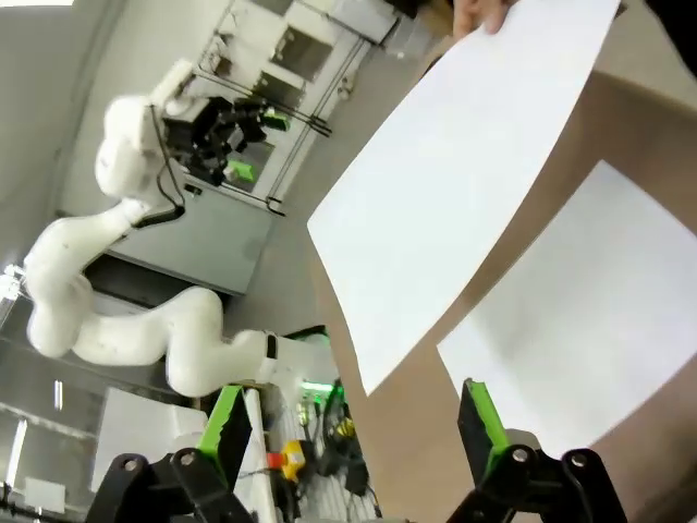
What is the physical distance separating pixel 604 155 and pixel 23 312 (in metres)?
4.24

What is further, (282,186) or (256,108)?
(282,186)

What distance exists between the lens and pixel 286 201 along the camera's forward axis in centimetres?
420.8

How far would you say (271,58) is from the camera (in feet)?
11.21

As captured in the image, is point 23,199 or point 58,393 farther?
point 23,199

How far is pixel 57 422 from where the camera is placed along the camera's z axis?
228.8cm

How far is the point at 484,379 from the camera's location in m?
0.40

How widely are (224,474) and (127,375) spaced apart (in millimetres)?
3804

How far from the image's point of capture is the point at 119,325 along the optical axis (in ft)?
2.46

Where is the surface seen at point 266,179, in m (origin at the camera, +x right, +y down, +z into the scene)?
(-0.908, -0.992, 4.114)

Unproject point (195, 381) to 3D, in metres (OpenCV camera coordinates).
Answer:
(-0.306, 0.220, 0.717)

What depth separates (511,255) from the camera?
0.42 metres

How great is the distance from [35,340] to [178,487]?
2.697 feet

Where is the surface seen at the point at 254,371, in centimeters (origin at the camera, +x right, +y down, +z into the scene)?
(-20.6, 21.4, 80.9)

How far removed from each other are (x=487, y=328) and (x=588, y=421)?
0.16 meters

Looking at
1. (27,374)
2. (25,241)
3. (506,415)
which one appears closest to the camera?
(506,415)

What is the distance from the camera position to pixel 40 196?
10.062 ft

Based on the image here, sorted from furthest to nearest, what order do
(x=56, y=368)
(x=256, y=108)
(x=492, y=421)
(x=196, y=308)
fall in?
1. (x=56, y=368)
2. (x=196, y=308)
3. (x=256, y=108)
4. (x=492, y=421)

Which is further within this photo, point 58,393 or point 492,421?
point 58,393

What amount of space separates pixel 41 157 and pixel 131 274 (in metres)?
2.11

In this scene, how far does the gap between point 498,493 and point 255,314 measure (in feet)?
13.28

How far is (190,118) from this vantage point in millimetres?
482

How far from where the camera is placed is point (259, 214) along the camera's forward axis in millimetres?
4321
